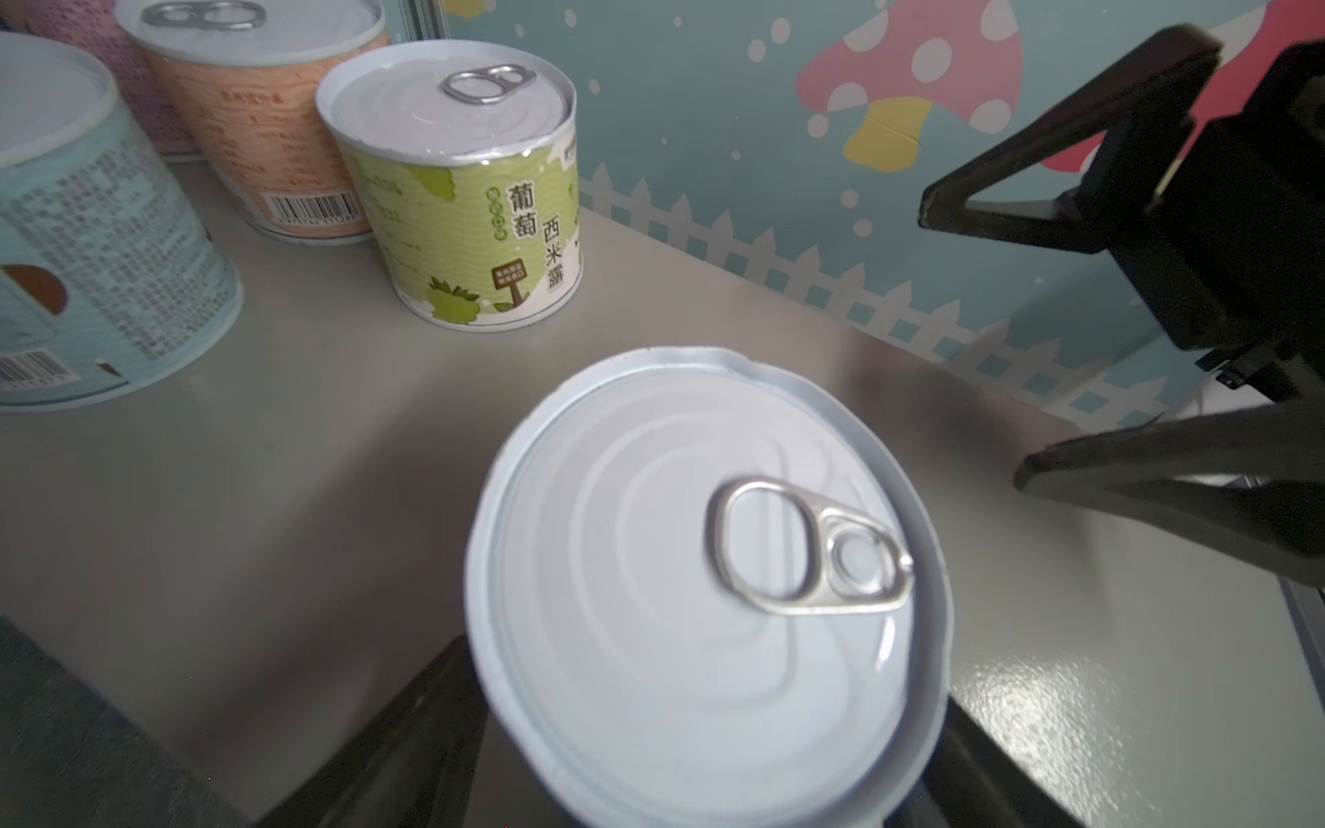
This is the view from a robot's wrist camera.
Q1. I need the actual distance from the green can @ column 448, row 119 to the light blue can @ column 121, row 294, not the on-screen one. I need it in centimetres.
A1. 9.9 cm

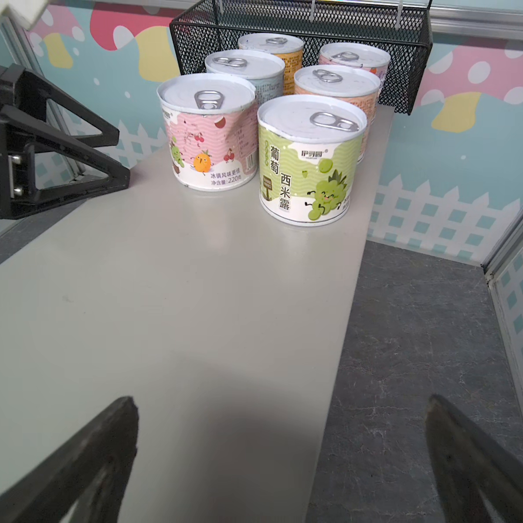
Q2. I need the actual distance from the pink can @ column 207, row 102 to the green can @ column 312, row 127, not the on-screen one. I need it in centimetres.
A2. 8.0 cm

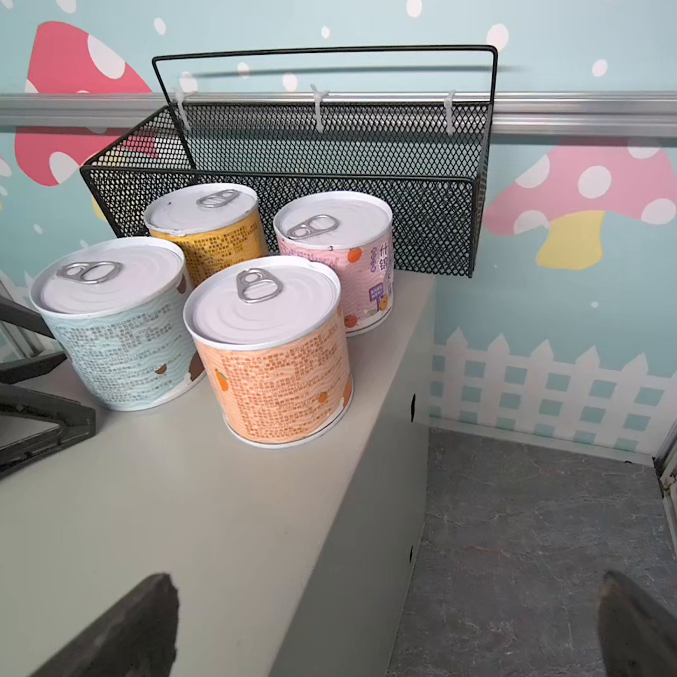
Q3. I need the actual distance from the orange can @ column 262, row 316 to the light blue can @ column 109, row 298, not the on-screen one. I need it in centimetres.
A3. 8.4 cm

